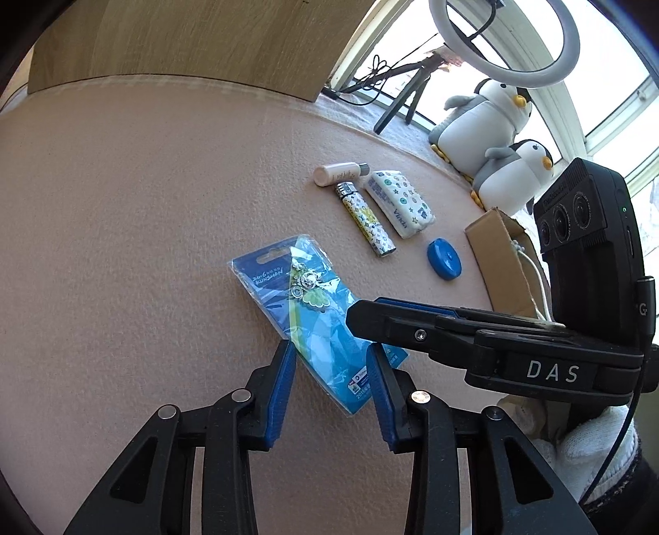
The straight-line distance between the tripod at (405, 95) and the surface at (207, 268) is 407 millimetres.
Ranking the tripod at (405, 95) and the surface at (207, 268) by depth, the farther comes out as the tripod at (405, 95).
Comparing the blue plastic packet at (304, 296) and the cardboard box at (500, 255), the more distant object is the cardboard box.
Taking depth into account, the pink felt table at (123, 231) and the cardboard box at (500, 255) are 405 millimetres apart.
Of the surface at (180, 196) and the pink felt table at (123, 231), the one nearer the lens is the pink felt table at (123, 231).
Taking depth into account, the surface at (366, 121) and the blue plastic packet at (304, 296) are 372 millimetres apart.
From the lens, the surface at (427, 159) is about 425 millimetres away.
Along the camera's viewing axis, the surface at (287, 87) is 286 millimetres out.
